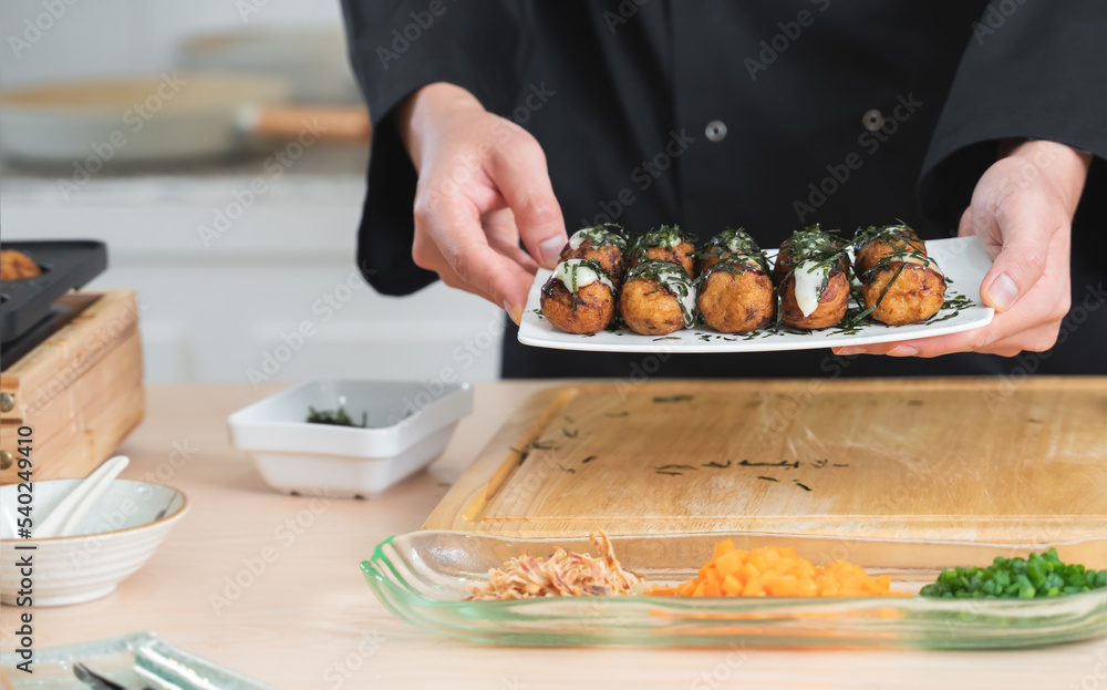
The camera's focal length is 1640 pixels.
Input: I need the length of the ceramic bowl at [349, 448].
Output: 0.126 m.
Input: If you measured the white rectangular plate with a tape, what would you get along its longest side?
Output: 0.224 m.
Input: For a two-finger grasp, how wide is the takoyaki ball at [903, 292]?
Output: 0.040 m.
